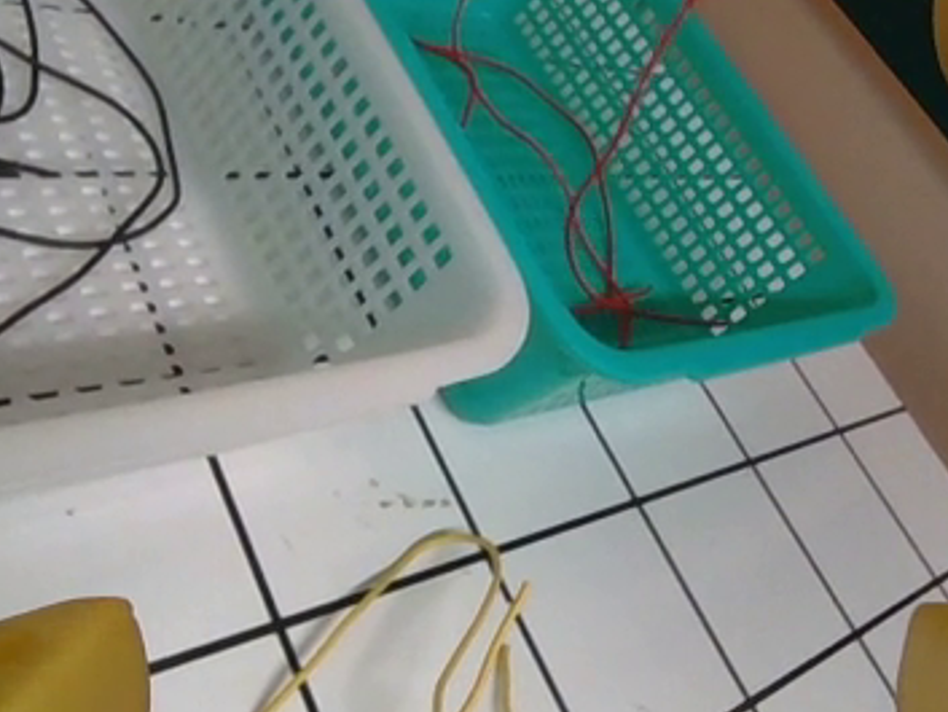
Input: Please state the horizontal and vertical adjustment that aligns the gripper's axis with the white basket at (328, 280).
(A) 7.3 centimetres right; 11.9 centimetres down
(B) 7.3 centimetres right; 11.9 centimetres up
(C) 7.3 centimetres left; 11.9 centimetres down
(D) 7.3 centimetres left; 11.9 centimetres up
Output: (C)
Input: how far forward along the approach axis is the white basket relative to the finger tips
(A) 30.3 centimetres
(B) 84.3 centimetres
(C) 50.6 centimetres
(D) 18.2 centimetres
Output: (A)
